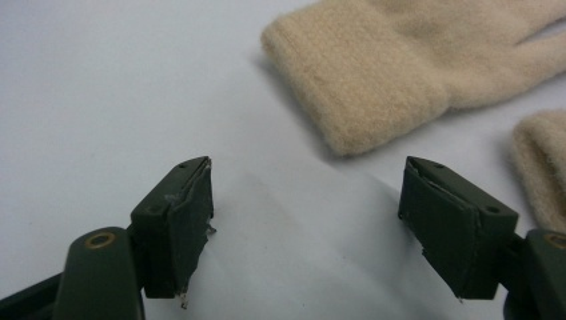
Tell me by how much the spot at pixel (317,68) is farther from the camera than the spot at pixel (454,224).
5.1 centimeters
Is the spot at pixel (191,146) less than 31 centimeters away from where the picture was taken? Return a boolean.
True
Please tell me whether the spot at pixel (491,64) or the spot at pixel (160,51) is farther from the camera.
The spot at pixel (160,51)
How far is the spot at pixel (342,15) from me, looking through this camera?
13.1 centimeters
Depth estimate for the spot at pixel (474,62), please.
13.0 centimeters
